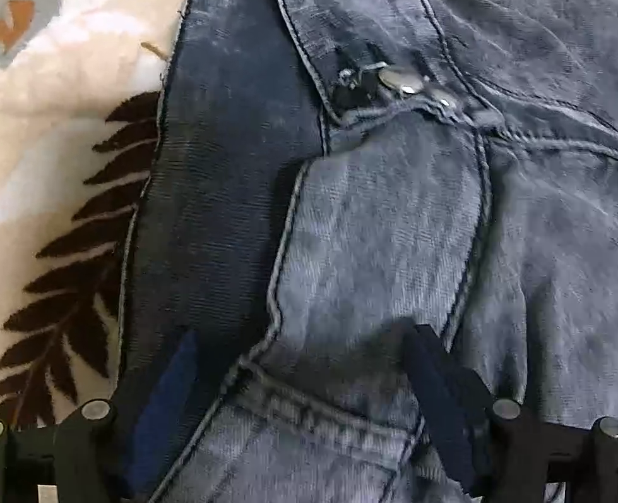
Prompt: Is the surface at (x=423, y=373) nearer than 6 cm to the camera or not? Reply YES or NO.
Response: NO

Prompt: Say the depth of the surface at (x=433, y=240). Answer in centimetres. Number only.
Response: 11.2

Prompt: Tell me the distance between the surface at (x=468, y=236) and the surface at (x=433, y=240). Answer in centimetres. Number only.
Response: 1.3

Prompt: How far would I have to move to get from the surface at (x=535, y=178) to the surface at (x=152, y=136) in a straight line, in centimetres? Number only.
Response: 14.3

